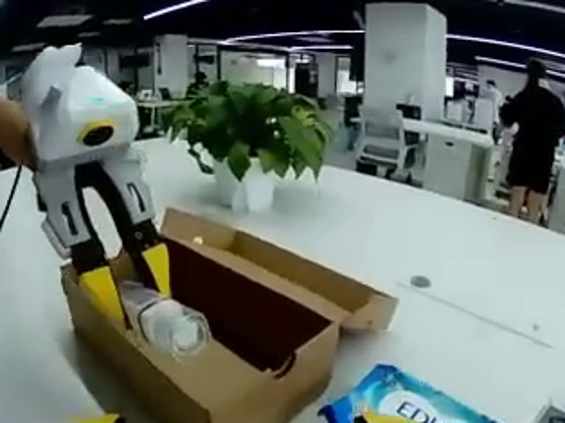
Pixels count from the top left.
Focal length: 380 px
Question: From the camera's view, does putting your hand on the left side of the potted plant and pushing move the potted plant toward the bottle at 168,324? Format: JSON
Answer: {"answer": "no"}

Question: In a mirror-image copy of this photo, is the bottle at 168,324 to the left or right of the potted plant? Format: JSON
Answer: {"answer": "right"}

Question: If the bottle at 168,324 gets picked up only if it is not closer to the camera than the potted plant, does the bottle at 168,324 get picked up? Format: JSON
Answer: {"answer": "no"}

